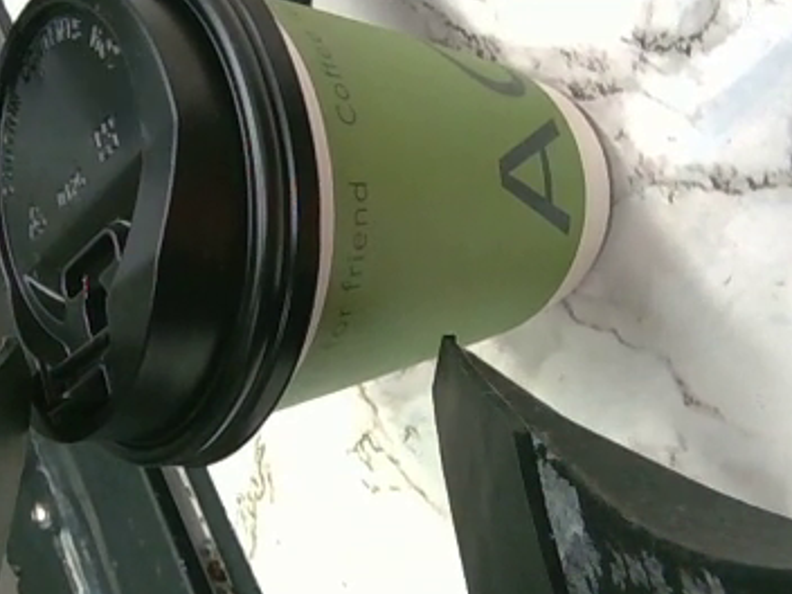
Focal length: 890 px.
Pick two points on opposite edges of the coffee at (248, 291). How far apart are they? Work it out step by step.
Physical size ≈ 7.8 cm
Opposite edges: (185, 461), (349, 21)
Apparent size = √((349 - 185)² + (461 - 21)²) = 470 px
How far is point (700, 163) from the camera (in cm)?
18.9
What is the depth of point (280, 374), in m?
0.125
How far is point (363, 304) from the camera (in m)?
0.136
